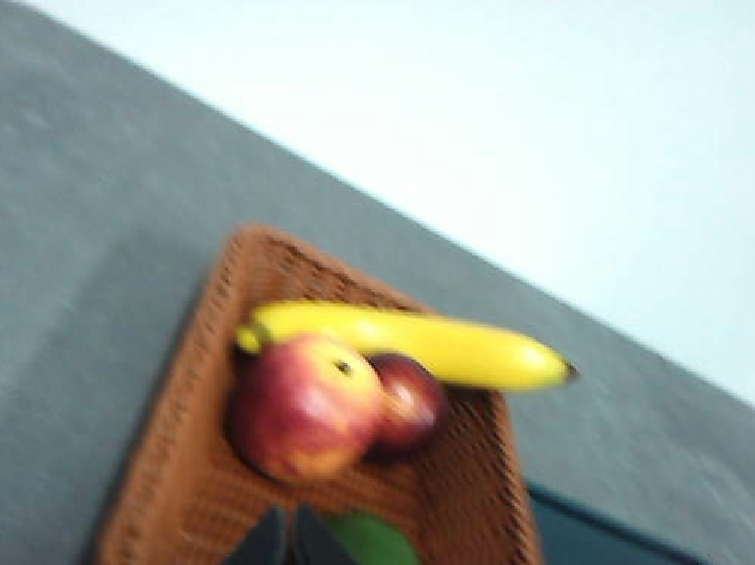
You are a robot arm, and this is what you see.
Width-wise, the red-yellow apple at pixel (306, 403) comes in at 71 mm.
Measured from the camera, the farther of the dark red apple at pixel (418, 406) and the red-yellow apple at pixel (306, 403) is the dark red apple.
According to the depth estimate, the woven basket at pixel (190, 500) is 314 mm from the camera.
